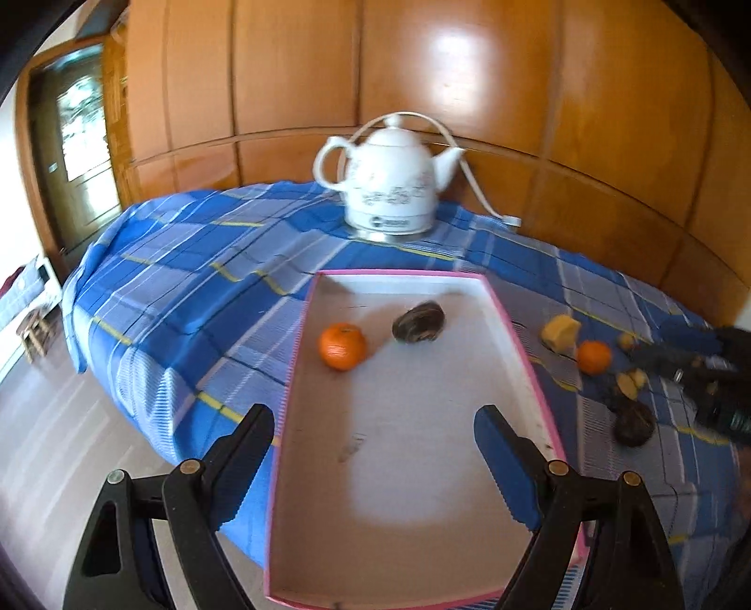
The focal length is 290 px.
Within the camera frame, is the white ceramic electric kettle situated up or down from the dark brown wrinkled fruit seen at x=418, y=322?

up

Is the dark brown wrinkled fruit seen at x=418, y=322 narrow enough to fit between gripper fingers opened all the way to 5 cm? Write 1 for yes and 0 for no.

1

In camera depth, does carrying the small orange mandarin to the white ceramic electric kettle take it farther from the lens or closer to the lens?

farther

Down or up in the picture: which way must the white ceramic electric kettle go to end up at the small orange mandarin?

down

